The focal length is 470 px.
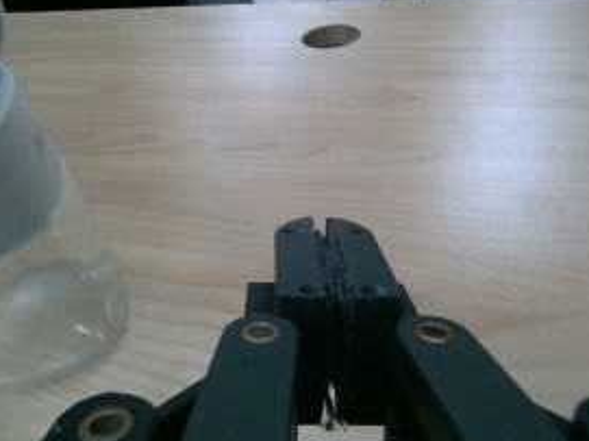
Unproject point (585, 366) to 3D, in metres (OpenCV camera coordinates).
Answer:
(0.102, 0.051, 0.166)

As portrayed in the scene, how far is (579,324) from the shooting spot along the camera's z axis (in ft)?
0.583

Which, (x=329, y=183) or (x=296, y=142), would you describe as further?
(x=296, y=142)

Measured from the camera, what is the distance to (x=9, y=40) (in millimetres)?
507

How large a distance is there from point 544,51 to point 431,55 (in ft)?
0.250

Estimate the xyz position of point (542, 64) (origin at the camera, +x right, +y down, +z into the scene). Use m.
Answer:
(0.167, -0.105, 0.324)

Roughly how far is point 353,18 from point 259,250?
28.6 cm

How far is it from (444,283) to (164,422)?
15.9cm

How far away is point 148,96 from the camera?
0.361m

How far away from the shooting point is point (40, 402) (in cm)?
17.9

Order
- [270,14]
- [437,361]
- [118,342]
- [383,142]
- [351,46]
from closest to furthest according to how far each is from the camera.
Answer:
[437,361] → [118,342] → [383,142] → [351,46] → [270,14]

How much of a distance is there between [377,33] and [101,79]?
0.769 feet

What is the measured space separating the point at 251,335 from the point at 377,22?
393 millimetres

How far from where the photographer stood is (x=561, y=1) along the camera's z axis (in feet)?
1.294

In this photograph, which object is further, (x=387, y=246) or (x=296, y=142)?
(x=296, y=142)

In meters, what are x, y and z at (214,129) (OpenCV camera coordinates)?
(-0.054, -0.061, 0.314)

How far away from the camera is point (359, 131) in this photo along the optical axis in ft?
0.950

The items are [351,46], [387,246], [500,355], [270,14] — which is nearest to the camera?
[500,355]

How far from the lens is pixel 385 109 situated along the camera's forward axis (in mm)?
304

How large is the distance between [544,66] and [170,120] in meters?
0.256

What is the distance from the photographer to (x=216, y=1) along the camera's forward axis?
1715 mm

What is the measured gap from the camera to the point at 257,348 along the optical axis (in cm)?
6.7

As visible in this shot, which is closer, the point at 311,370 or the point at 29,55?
the point at 311,370
